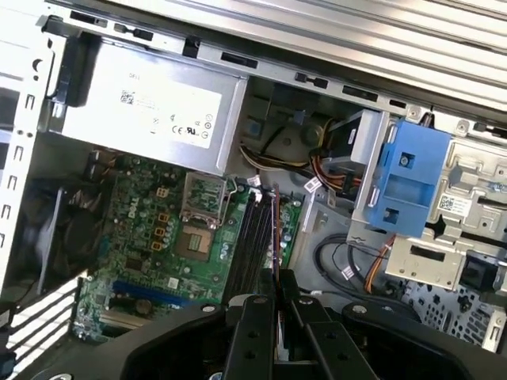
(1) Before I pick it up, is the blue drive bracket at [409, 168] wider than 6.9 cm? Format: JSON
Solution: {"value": false}
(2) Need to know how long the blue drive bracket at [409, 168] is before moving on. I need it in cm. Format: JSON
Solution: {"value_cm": 8.2}
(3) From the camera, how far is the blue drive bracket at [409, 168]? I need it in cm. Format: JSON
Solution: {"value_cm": 23.4}
